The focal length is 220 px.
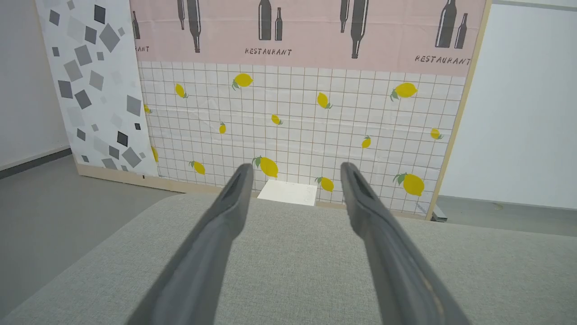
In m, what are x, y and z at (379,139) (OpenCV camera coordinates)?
(0.355, -0.055, 0.843)

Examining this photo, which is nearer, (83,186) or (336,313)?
(336,313)

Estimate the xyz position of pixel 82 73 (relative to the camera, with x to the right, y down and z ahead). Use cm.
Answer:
(-95.4, -37.4, 99.7)

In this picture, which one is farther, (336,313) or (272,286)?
(272,286)

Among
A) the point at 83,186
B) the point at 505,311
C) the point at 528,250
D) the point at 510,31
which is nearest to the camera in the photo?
the point at 505,311

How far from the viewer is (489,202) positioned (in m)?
1.038

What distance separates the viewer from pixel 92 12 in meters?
0.879

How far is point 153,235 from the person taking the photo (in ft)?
1.161

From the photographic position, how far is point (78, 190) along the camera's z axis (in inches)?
44.83

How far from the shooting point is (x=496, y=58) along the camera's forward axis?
32.36 inches

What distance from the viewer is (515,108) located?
86.3 centimetres

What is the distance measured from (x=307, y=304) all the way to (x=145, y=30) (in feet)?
3.561

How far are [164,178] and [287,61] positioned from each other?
840mm

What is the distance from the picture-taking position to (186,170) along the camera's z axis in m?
1.080

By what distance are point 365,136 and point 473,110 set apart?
497 millimetres

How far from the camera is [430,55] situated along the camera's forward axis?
71.9 cm

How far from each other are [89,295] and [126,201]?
98.3 cm

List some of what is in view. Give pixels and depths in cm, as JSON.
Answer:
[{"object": "white block", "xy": [289, 192], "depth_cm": 91.0}, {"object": "lemon-patterned backdrop panel", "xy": [292, 112], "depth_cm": 87.6}]
